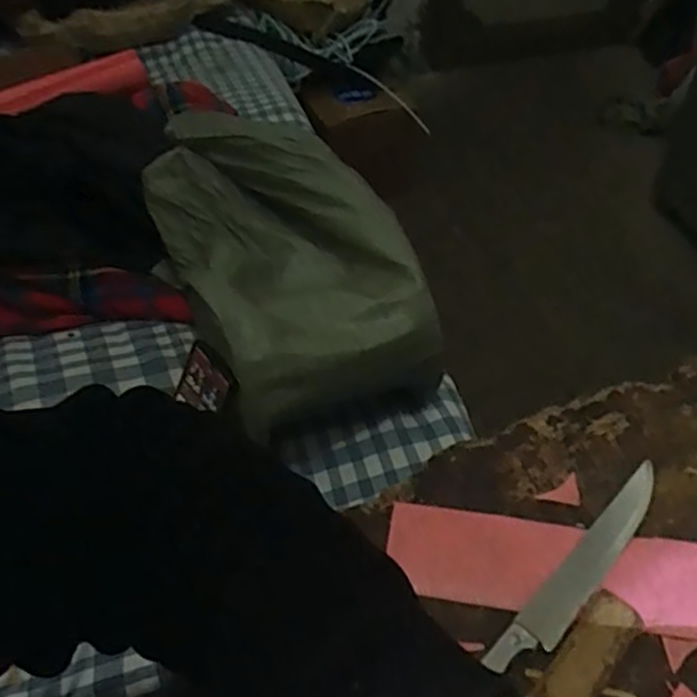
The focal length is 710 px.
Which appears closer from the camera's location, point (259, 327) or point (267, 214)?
point (259, 327)

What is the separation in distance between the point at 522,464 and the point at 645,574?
120 millimetres

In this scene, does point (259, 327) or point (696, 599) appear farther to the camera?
point (259, 327)

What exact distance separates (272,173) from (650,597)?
645mm

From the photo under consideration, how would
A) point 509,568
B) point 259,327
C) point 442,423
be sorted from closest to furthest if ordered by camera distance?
point 509,568 < point 259,327 < point 442,423

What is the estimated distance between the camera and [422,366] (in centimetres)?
79.8

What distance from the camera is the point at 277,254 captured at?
840mm

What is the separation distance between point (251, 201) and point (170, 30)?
1.015 meters

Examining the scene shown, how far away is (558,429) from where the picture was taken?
0.605m

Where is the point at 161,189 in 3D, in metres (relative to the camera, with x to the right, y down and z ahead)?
(-0.248, -0.211, 0.942)

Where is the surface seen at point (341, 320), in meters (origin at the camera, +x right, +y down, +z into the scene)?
(-0.008, -0.030, 0.753)

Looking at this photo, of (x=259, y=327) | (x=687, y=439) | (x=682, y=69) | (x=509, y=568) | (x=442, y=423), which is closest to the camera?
(x=509, y=568)

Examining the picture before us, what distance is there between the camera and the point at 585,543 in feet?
1.744

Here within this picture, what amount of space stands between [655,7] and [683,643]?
7.519 ft

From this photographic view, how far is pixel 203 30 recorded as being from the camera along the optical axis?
1680mm

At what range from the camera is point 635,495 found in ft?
1.830

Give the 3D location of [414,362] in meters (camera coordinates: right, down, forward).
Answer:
(0.073, 0.016, 0.786)

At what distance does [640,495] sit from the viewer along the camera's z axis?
0.557 metres

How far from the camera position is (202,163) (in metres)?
0.931

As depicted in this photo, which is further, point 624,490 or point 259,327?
point 259,327

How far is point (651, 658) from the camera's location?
1.561 ft

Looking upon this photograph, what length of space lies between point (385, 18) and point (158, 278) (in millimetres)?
1289

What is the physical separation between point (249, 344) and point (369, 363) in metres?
0.128
